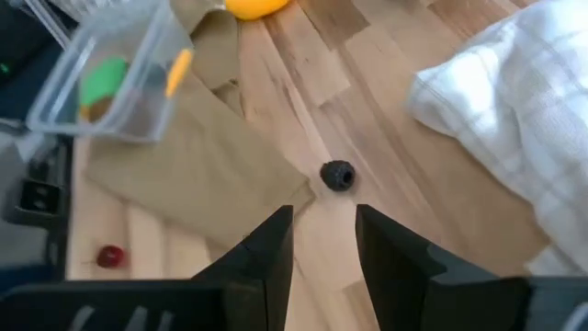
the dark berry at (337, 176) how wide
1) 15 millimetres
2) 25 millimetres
2)
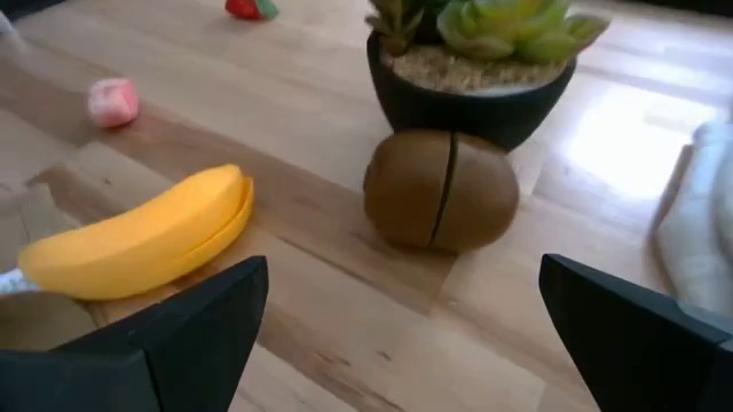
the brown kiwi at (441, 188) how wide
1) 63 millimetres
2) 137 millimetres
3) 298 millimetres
1)
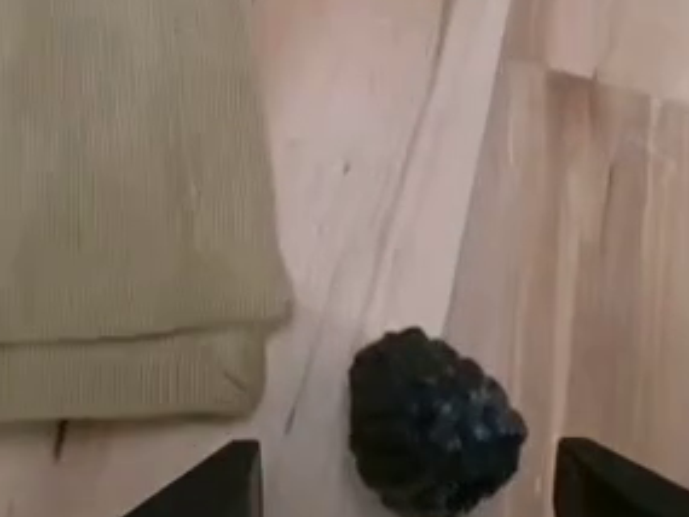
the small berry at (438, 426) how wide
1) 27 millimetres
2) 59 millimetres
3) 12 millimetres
1)
